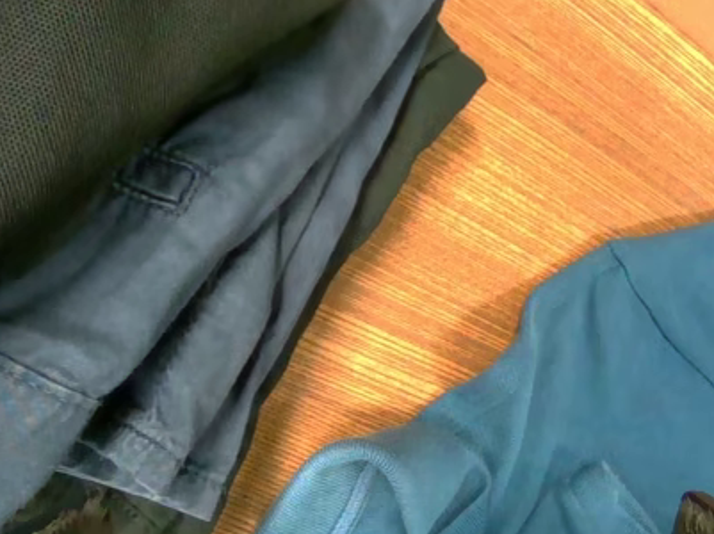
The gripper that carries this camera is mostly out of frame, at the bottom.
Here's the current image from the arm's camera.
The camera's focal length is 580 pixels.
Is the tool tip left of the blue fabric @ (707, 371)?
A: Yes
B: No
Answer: A
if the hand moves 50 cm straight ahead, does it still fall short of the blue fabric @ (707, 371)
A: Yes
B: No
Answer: B
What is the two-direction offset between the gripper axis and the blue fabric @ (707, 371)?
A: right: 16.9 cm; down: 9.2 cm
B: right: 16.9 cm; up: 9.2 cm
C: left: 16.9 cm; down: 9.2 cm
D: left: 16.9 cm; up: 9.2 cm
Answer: A
